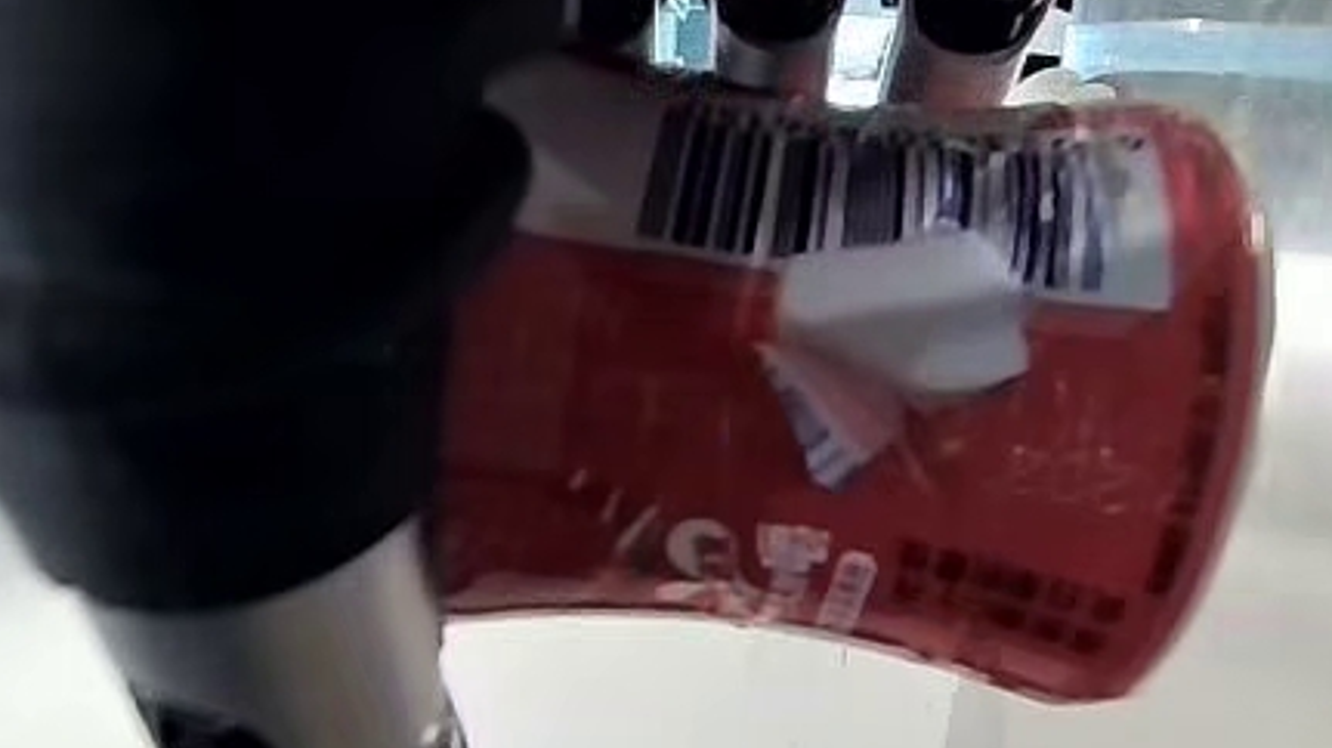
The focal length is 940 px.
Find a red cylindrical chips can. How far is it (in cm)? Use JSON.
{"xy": [1024, 530], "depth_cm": 8.7}
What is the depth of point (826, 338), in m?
0.086
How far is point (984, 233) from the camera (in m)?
0.088
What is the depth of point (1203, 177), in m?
0.088
